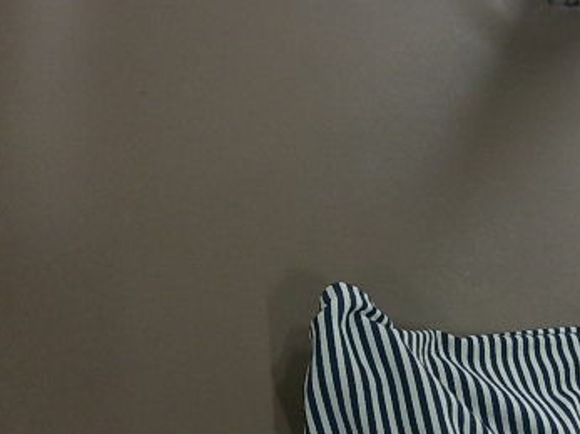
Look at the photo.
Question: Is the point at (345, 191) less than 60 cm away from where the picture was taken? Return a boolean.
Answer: true

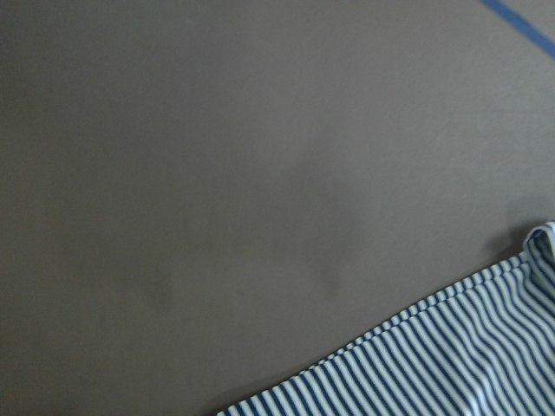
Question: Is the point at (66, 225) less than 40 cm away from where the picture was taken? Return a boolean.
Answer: true

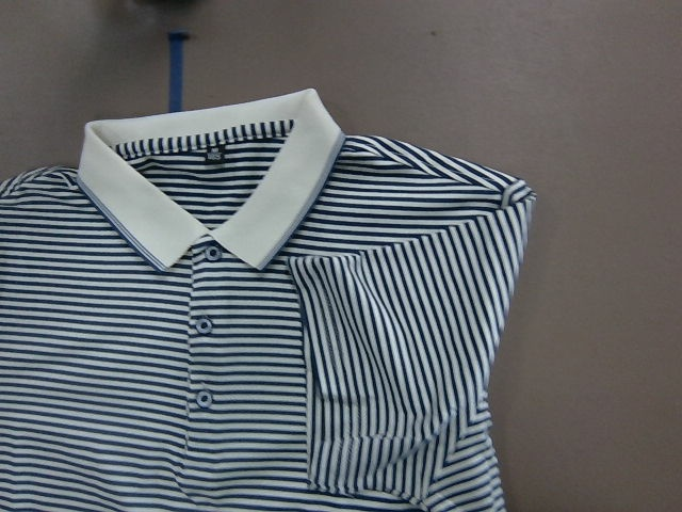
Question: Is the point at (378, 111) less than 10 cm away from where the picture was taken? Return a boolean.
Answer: false

